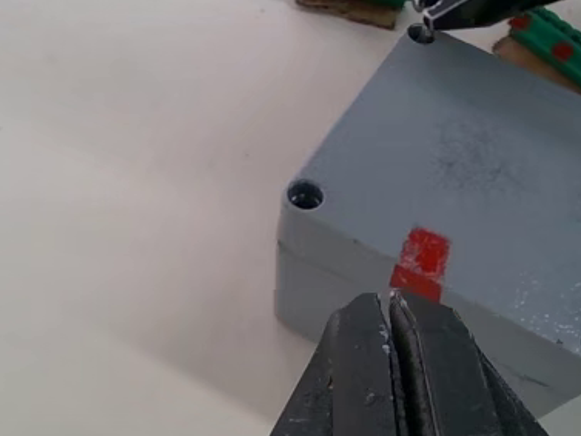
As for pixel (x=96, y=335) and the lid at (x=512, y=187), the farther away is pixel (x=96, y=335).
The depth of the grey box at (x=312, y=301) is 14.9 cm.
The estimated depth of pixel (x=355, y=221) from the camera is 12.8 cm.
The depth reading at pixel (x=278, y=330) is 16.2 cm.
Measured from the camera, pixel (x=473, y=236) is 12.7 cm away.
